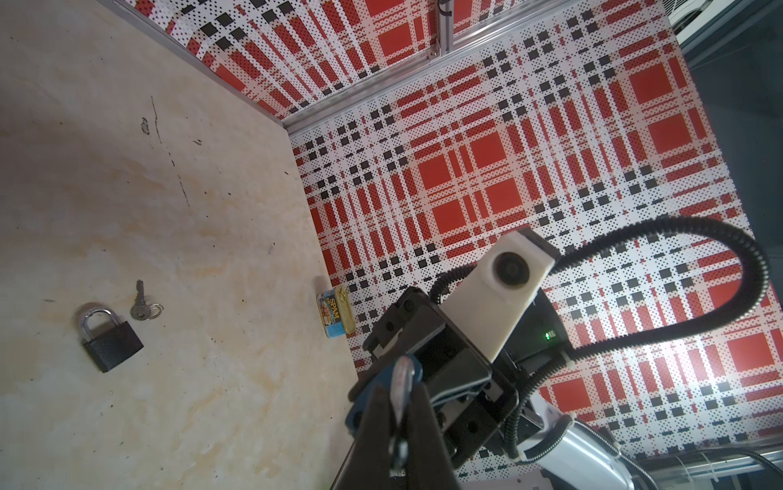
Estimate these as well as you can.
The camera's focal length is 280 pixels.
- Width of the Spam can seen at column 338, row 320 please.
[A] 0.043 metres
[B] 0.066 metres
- B
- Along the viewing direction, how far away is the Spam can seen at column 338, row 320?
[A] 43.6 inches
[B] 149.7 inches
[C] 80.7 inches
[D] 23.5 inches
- D
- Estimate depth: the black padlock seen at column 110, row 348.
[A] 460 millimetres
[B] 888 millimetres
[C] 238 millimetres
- C
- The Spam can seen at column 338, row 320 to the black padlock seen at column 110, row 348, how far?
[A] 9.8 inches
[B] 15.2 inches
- B
